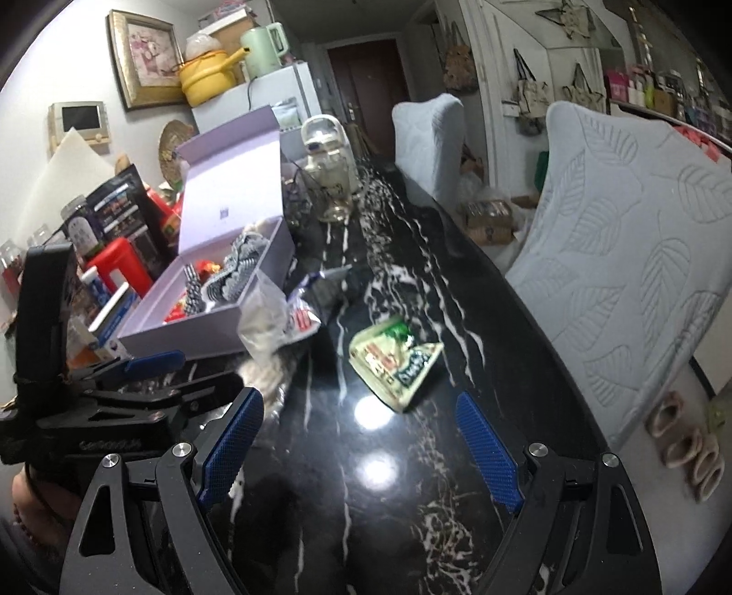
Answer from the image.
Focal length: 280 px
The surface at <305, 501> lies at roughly sixteen centimetres from the camera.
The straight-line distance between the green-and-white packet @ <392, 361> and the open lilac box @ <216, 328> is eighteen centimetres.
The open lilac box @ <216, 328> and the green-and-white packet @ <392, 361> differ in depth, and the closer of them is the green-and-white packet.
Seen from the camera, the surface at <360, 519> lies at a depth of fourteen centimetres.
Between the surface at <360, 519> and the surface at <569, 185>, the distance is fifty-six centimetres.
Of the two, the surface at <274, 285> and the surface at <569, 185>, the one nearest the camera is the surface at <274, 285>.
